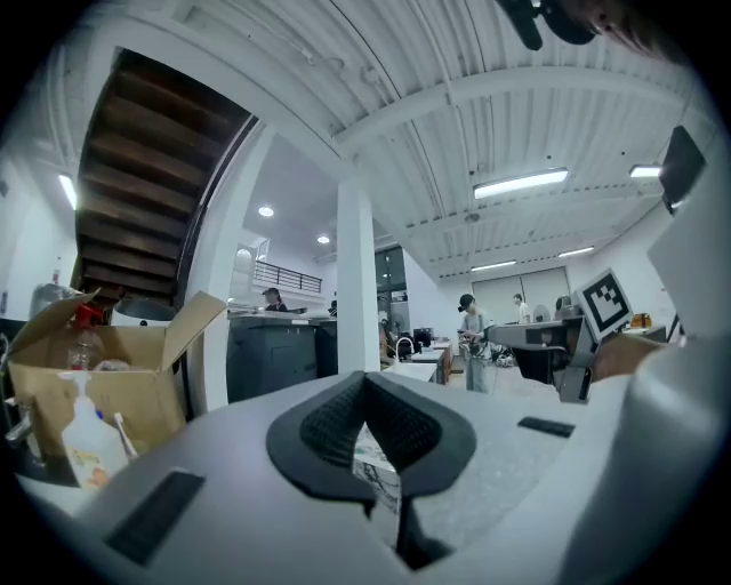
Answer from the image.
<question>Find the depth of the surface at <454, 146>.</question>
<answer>Its depth is about 1372 mm.</answer>
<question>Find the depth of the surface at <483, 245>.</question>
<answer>Its depth is about 3687 mm.</answer>
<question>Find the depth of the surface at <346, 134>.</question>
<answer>Its depth is about 1174 mm.</answer>
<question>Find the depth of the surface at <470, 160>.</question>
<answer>Its depth is about 1511 mm.</answer>
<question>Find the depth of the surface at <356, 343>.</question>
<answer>Its depth is about 1170 mm.</answer>
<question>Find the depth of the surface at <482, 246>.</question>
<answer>Its depth is about 3749 mm.</answer>
